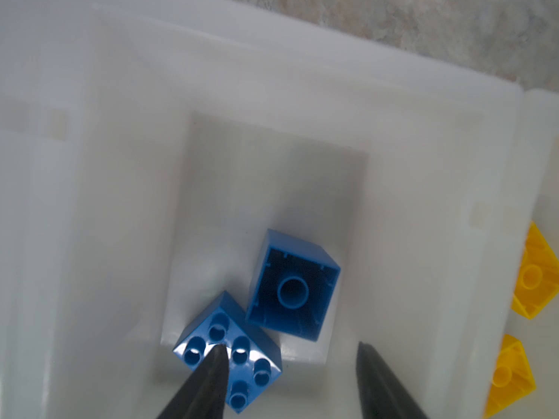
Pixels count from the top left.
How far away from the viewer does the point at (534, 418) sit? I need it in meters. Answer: 0.134 m
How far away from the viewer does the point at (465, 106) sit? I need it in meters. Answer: 0.068 m
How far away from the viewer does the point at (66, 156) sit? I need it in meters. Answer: 0.065 m
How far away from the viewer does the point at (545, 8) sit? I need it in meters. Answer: 0.144 m
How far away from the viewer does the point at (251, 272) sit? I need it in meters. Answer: 0.145 m
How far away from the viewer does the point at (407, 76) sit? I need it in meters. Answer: 0.067 m
